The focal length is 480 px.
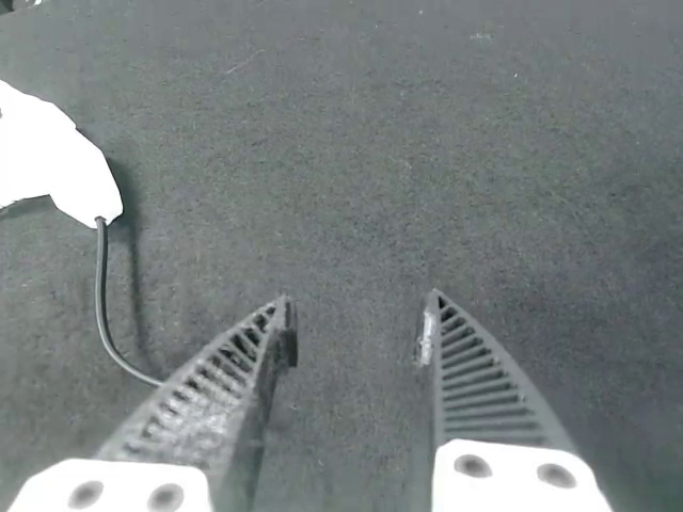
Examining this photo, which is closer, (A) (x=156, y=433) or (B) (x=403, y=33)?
(A) (x=156, y=433)

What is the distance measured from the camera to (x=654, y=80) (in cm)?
23.5

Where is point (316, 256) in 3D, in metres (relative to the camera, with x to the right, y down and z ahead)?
(-0.009, 0.003, 0.219)

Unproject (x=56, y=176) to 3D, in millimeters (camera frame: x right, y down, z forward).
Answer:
(-142, -37, 247)

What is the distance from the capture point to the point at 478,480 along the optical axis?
0.245ft

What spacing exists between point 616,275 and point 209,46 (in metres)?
0.26

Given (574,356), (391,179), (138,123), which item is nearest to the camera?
(574,356)

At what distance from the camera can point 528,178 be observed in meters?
0.22

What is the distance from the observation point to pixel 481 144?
9.23 inches

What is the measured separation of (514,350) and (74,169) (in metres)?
0.22

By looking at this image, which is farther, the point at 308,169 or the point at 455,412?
the point at 308,169

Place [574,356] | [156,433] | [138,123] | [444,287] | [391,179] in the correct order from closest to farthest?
[156,433] < [574,356] < [444,287] < [391,179] < [138,123]

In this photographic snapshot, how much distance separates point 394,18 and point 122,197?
0.19m

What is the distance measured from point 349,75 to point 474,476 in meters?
0.24

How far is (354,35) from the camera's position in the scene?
0.940ft

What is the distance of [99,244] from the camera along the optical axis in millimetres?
229

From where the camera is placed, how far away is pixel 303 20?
0.30 m

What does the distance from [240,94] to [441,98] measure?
113mm

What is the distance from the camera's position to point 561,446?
0.08 meters

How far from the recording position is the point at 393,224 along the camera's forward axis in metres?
0.22

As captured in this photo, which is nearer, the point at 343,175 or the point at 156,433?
the point at 156,433

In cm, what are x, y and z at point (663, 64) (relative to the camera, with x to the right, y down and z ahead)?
(16.2, -9.1, 23.9)

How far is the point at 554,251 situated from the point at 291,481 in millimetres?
137
